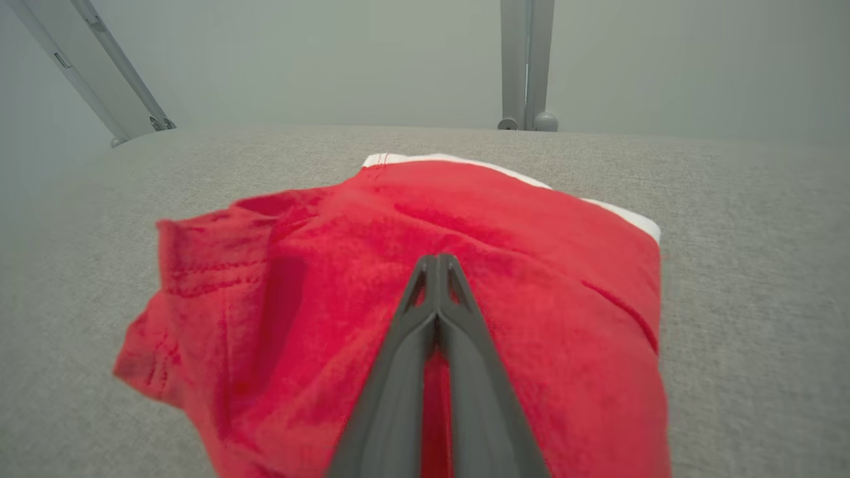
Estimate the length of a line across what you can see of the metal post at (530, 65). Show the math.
True size ≈ 7.1 cm
Opposite edges: (501, 65), (549, 65)
Size in the image = 549 - 501 = 48 px
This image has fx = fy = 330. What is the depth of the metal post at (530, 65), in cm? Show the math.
Distance = focal length · true size / size in the image = 330 · 7.1 / 48 = 48.8 cm
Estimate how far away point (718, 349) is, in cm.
12.0
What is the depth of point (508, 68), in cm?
51.2
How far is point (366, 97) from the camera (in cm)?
64.2
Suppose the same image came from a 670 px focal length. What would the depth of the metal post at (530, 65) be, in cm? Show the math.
Distance = focal length · true size / size in the image = 670 · 7.1 / 48 = 99.1 cm
